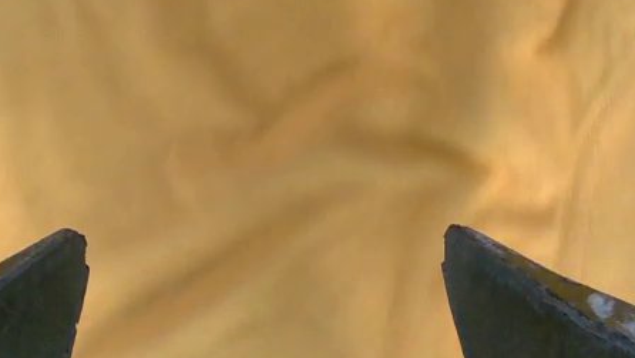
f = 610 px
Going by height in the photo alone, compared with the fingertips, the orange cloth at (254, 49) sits higher.
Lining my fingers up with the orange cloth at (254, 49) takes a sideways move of 0.3 cm to the left.
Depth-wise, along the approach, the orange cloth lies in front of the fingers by 5.9 cm.
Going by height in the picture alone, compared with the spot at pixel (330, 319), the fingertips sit higher.
